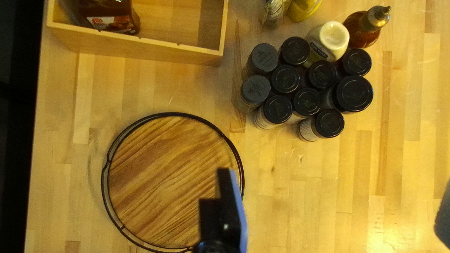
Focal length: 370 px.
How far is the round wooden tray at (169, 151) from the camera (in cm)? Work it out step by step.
True span ≈ 24.5 cm
Edge pixels: (119, 230), (215, 126)
Span in pixels = √((215 − 119)² + (230 − 126)²) = 142 px
Distance from the camera = focal length × true span / span in pixels = 370 × 24.5 / 142 = 63.8 cm
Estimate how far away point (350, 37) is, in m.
0.569
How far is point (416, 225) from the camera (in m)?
0.665
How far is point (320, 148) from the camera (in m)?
0.668
